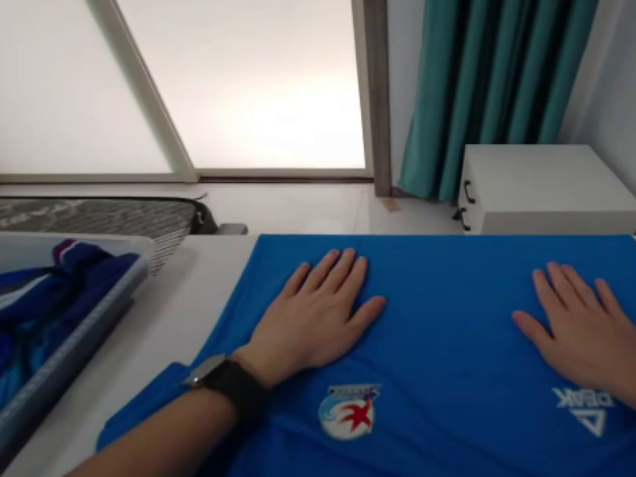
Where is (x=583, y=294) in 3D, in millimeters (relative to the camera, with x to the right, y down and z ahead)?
(286, 86, 446)

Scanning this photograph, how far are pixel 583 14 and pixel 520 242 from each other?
88.4 cm

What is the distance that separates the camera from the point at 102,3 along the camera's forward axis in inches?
50.02

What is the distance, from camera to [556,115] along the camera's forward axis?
3.743 ft

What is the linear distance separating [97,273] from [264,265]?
0.164 meters

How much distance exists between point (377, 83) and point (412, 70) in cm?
17.7

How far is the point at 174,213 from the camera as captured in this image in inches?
39.43

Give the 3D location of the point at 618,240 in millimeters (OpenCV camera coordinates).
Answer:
(390, 15, 508)

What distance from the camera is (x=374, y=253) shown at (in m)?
0.557

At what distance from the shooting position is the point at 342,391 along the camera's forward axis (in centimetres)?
43.6

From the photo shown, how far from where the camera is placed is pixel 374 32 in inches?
42.89

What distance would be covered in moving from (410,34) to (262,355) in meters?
1.093

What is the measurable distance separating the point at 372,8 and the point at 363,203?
106.3 centimetres

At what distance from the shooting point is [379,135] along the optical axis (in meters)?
1.500

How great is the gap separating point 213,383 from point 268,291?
15.8cm

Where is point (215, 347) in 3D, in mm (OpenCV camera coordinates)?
(-88, 128, 491)

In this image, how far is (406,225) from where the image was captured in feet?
5.534

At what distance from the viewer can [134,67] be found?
1.498 meters
